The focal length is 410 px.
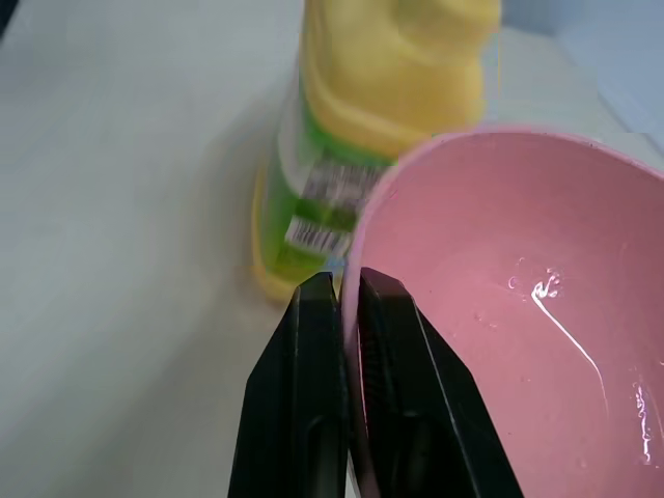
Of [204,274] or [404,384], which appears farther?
[204,274]

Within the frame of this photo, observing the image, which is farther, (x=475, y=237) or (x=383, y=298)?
(x=475, y=237)

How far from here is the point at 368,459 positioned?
0.222 ft

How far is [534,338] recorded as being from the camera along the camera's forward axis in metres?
0.143

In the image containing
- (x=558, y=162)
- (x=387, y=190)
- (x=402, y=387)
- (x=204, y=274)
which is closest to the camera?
(x=402, y=387)

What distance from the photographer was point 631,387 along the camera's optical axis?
14.0 cm

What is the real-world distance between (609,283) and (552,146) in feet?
0.197

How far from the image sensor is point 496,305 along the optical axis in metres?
0.144

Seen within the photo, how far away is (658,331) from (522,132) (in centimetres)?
8.7

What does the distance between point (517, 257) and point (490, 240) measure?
0.044 ft

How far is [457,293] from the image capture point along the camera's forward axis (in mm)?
142

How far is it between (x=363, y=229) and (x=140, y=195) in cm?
17.5

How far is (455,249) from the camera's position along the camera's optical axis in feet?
0.458

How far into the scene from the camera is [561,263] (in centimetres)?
14.7

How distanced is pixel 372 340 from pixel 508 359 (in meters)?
0.088

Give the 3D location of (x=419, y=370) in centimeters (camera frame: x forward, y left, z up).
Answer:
(6.4, -1.4, -1.9)

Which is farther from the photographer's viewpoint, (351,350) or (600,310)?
(600,310)

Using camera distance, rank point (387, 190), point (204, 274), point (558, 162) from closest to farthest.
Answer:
point (387, 190), point (558, 162), point (204, 274)

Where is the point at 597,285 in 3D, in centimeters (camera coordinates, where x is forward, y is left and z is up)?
(14.6, -9.7, -1.3)

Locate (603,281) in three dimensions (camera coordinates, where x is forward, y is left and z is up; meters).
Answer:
(0.145, -0.099, -0.012)

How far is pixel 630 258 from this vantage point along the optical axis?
138 mm

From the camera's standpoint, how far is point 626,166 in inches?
4.82
